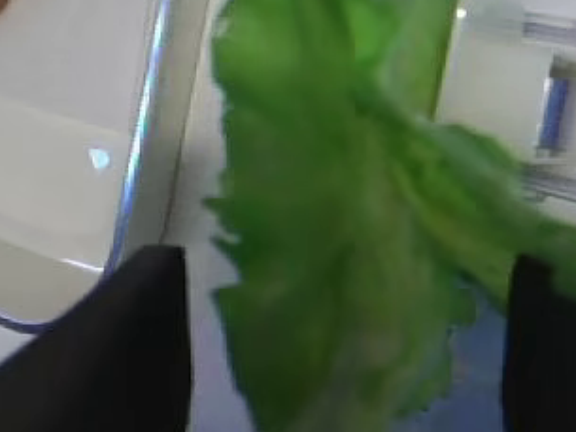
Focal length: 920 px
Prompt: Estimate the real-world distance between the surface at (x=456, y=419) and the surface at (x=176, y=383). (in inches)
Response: I get 4 in.

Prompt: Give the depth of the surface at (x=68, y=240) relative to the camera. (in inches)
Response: 10 in from the camera.

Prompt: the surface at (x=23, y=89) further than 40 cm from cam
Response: No.

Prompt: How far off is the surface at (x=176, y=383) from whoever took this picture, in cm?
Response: 12 cm, roughly.

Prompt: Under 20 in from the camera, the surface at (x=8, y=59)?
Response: Yes.

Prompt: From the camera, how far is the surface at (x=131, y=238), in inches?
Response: It's about 9 in away.

